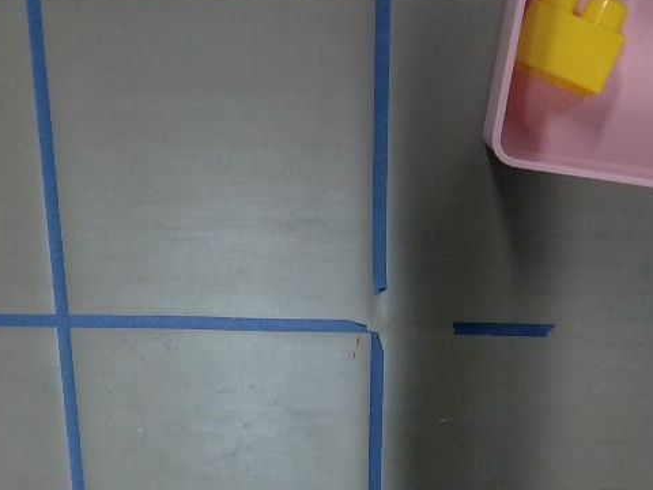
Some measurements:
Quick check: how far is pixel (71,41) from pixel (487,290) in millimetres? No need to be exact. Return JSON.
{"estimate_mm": 344}

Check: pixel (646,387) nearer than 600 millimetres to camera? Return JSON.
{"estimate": true}

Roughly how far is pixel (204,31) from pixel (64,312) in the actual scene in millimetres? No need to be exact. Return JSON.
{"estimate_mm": 235}

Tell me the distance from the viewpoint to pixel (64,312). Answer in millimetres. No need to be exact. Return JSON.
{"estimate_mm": 492}

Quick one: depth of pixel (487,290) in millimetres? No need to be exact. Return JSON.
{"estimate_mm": 458}

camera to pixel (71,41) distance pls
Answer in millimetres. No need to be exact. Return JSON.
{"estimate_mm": 455}

